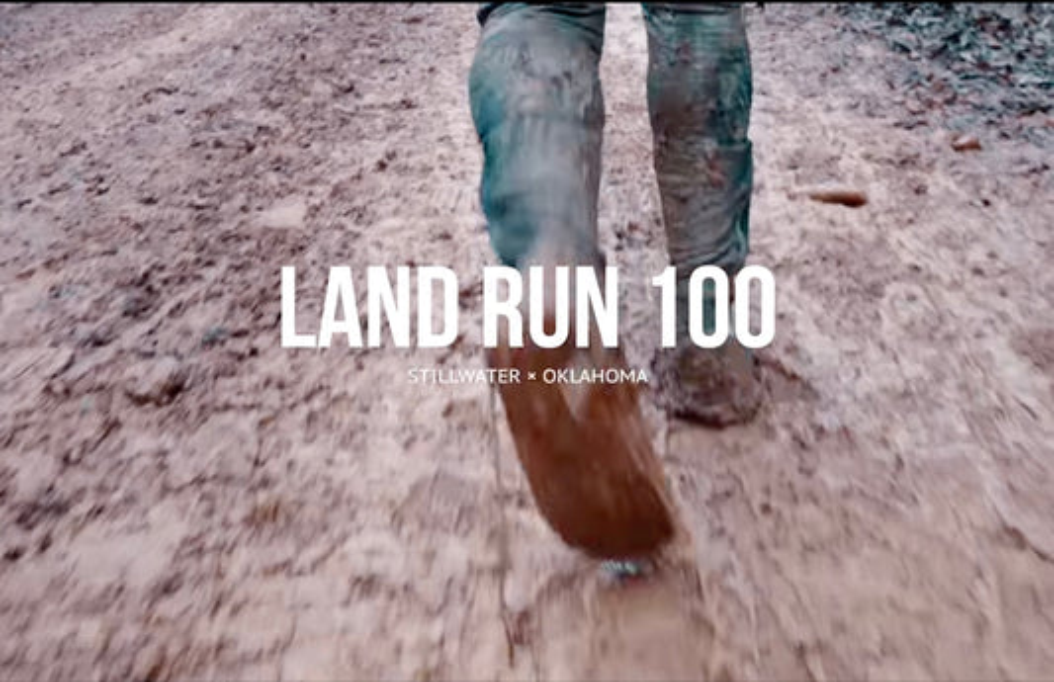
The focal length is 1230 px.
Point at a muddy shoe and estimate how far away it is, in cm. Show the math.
Pixel: (586, 455)
Edges: (527, 348), (645, 556)
Span in pixels = √((645 − 527)² + (556 − 348)²) = 239 px
Real span ≈ 22.3 cm
Depth = focal length × real span / span in pixels = 1230 × 22.3 / 239 = 114.8 cm
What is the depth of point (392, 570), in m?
1.33
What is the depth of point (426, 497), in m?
1.42
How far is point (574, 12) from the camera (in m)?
1.28
